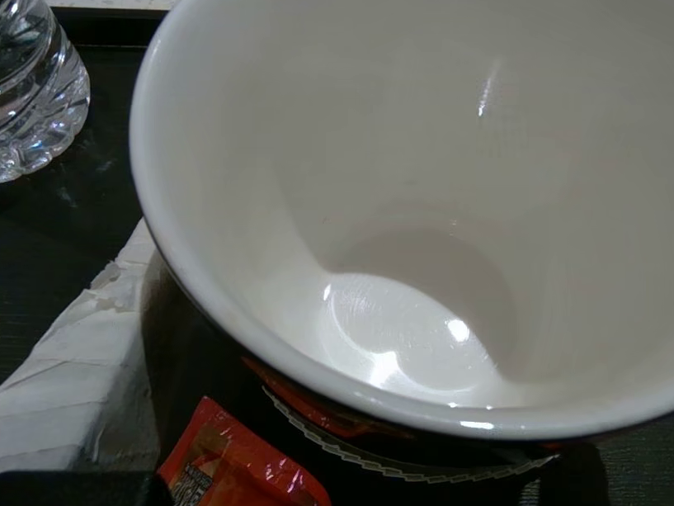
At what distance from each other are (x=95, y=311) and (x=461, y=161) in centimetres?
8.5

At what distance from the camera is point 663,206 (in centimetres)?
9.0

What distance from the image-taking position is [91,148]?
190mm

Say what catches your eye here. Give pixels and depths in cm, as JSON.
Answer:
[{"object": "mug", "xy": [459, 200], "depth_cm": 13.3}]

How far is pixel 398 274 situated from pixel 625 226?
2.27 inches

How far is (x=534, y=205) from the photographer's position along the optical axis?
121mm

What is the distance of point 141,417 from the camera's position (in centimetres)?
7.8

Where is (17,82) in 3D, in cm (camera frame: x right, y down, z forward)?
(-9.1, -4.9, 15.7)

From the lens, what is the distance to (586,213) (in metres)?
0.109

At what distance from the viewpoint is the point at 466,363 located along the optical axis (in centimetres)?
13.1

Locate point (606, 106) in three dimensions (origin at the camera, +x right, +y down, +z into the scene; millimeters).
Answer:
(52, -28, 98)

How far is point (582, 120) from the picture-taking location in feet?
0.341

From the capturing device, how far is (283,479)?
0.130m

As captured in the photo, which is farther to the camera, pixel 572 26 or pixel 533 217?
pixel 533 217

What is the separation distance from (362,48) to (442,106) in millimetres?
24

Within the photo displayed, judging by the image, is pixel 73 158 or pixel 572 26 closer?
pixel 572 26

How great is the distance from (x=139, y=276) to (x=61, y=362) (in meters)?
0.018

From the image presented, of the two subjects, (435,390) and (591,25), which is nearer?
(591,25)
